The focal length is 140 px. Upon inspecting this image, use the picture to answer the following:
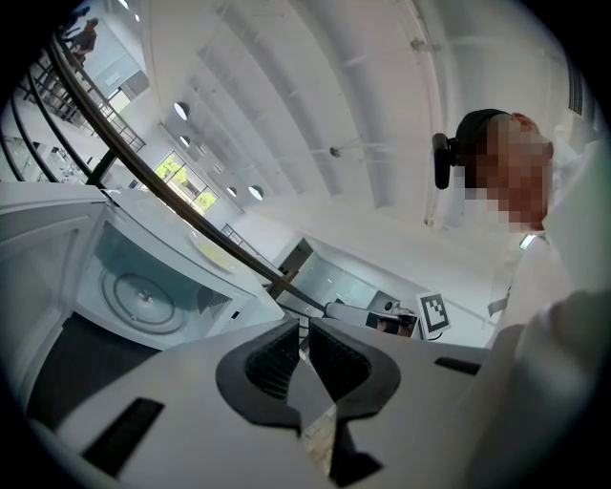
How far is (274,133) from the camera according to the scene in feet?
10.84

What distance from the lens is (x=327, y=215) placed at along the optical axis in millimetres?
4072

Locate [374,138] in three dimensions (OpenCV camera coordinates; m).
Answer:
(1.231, -1.907, 2.045)

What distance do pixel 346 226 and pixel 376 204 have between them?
0.91m

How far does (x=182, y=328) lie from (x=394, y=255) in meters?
3.13

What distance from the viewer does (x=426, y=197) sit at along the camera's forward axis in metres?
1.99

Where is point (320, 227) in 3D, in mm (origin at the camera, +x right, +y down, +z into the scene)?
(441, -550, 4008)

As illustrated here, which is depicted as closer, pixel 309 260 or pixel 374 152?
pixel 374 152

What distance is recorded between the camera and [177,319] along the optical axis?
0.910 feet

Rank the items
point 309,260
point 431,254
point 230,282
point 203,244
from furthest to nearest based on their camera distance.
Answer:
point 309,260, point 431,254, point 203,244, point 230,282

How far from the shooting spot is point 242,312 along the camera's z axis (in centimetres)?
31.9

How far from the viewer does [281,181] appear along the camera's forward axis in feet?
16.25

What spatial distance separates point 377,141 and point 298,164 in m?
2.33

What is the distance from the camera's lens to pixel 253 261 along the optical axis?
41.76 inches

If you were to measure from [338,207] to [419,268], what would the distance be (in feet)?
8.50

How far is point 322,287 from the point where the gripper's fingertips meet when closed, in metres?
5.25

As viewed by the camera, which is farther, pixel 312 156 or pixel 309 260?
pixel 309 260

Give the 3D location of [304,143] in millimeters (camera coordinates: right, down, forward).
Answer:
(-11, -2542, 3101)

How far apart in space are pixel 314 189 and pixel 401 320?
14.850ft

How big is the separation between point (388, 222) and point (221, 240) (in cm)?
329.0

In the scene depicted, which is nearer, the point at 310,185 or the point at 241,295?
the point at 241,295

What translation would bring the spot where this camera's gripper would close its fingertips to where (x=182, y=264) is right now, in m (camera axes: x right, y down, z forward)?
(-0.219, -0.024, 0.097)

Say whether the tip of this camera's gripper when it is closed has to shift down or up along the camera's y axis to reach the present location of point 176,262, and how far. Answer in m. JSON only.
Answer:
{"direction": "up", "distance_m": 0.028}

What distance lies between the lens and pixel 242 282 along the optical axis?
0.34 meters

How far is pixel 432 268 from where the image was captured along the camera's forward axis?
206.5 cm

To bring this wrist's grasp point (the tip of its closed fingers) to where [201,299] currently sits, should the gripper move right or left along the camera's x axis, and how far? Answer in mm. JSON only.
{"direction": "left", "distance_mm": 321}

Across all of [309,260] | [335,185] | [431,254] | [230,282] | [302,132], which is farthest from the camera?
[309,260]
